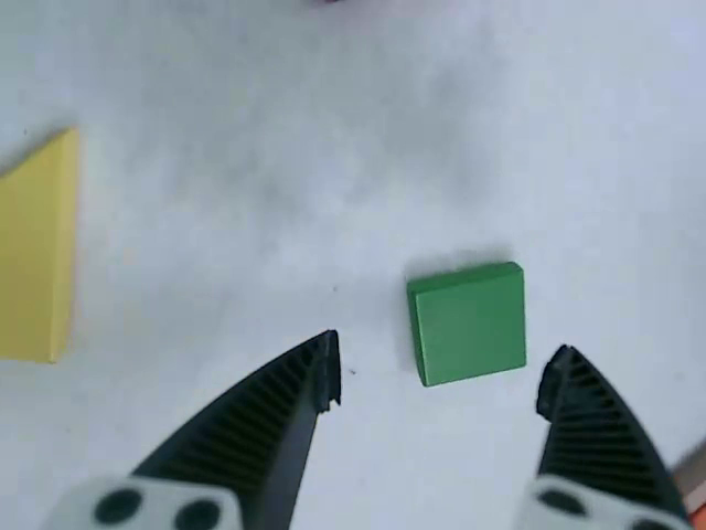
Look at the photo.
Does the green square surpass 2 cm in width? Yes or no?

Yes

